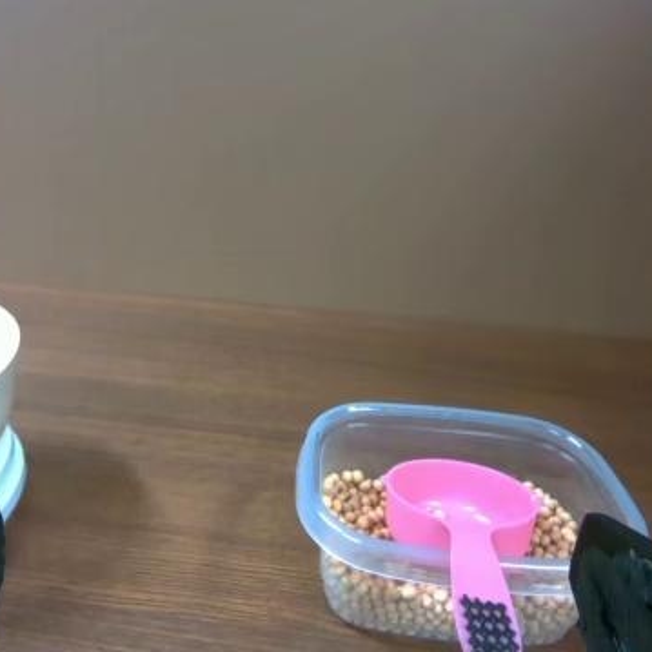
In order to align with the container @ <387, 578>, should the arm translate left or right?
right

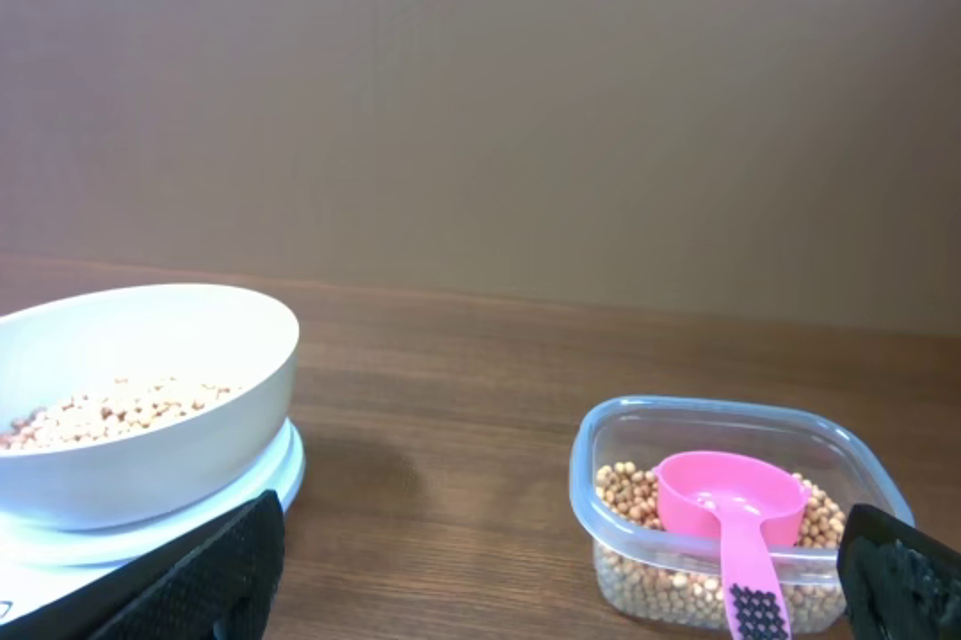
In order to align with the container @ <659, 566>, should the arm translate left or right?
right

